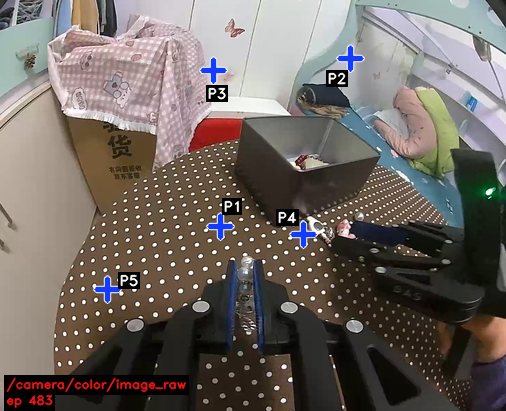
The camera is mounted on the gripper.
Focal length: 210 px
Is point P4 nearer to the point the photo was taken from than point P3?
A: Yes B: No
A
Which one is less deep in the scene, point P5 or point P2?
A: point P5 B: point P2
A
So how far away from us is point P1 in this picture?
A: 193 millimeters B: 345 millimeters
A
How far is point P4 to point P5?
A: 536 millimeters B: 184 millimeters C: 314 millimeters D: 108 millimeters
B
